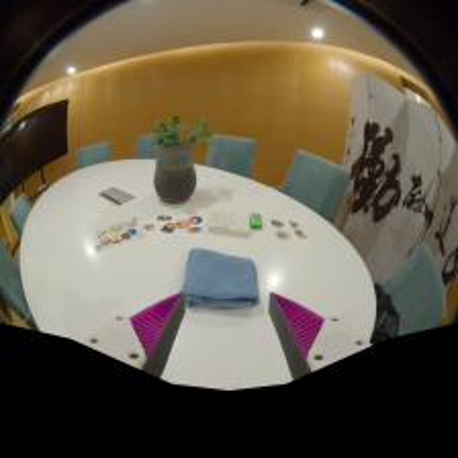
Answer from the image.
Which vertical direction in the frame gets the potted plant over to the blue towel located at <211, 279>? down
Is the width of the blue towel located at <211, 279> larger than 10 centimetres? (Y/N) Y
depth check: moving the blue towel located at <211, 279> to the potted plant, does it go closer to the camera or farther from it? farther
